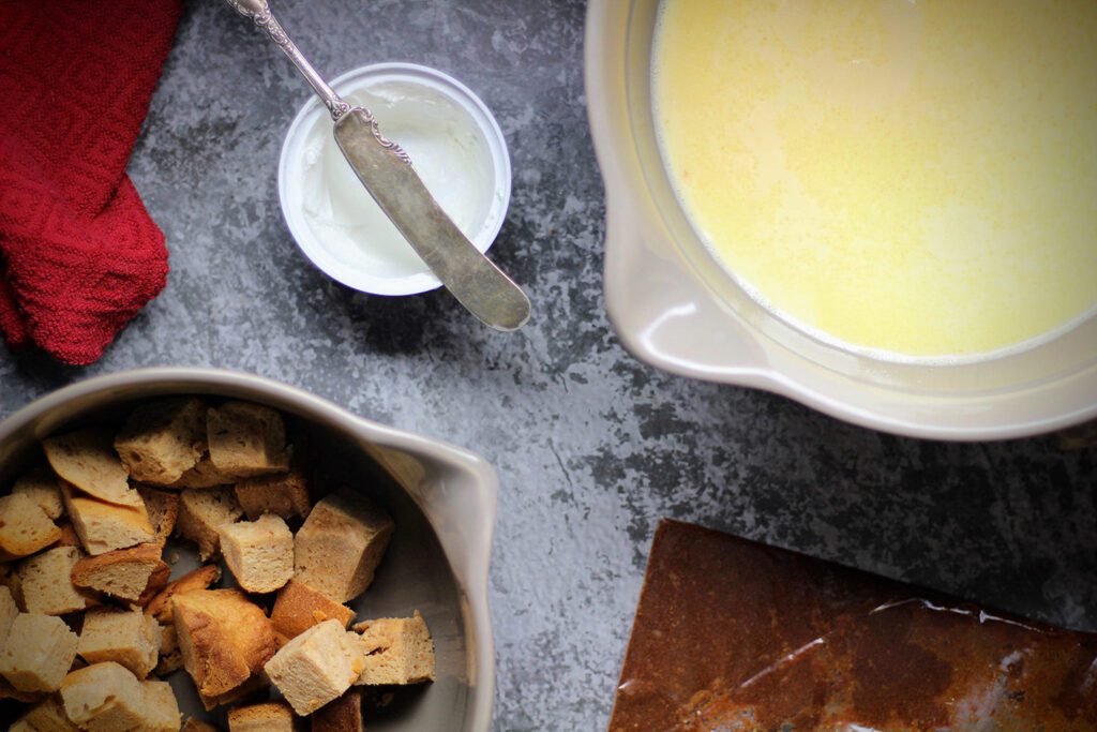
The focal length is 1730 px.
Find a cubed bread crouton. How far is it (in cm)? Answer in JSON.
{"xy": [341, 544], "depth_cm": 64.7}
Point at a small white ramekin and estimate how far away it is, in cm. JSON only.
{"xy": [295, 181], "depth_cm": 65.3}
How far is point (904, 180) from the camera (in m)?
0.610
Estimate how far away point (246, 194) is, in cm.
66.9
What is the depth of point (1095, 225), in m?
0.614
